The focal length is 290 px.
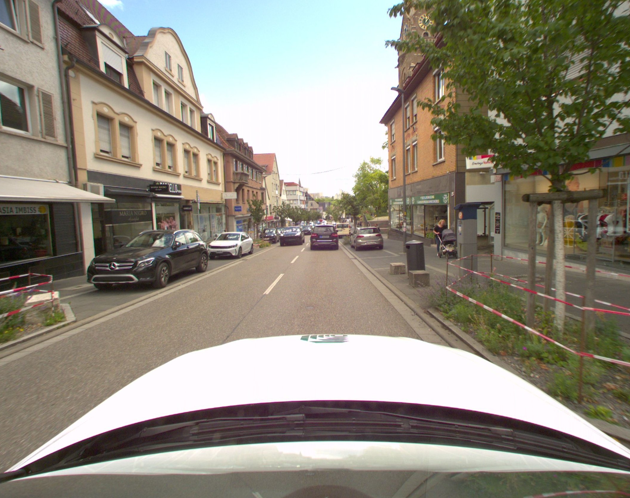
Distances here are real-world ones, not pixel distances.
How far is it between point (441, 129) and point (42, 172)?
1209 cm

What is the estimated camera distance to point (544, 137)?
3.08m

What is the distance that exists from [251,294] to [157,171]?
12.9 meters

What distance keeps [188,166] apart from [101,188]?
30.7ft

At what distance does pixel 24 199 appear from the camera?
7.00 metres

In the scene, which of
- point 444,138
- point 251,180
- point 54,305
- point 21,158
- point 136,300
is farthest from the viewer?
point 251,180

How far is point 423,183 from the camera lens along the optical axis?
1756 centimetres

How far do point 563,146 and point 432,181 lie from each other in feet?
45.8

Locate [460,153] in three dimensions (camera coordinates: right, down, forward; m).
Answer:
(1.91, -1.24, 3.65)

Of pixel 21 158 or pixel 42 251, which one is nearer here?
pixel 21 158

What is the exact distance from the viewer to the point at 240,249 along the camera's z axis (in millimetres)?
16147

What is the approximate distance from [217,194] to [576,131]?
25505 millimetres

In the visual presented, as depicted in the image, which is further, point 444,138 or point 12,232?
point 12,232

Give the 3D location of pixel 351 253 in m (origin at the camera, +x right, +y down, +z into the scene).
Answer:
(2.16, 0.24, 16.81)

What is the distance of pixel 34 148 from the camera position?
9142mm

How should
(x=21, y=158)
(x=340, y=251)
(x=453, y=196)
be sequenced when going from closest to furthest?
(x=21, y=158), (x=453, y=196), (x=340, y=251)

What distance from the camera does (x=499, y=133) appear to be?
3.34 m

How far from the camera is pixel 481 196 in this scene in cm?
1337

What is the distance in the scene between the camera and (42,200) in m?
7.40

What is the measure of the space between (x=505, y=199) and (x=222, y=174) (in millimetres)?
23443

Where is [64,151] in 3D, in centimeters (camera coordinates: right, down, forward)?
(-892, -346, 1021)

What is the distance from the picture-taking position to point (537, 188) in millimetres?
9577

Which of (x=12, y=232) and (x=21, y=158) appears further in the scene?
(x=12, y=232)
